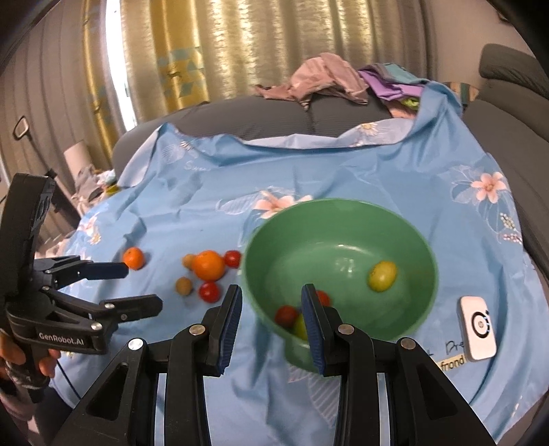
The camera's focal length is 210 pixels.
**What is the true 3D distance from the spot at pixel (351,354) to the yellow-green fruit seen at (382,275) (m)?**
0.195 m

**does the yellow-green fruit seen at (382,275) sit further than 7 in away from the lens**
yes

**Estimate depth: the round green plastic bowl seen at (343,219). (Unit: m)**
0.281 m

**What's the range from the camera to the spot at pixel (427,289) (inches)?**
6.5 in

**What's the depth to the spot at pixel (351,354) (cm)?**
6.2 cm

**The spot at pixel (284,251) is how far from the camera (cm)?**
28.1 cm

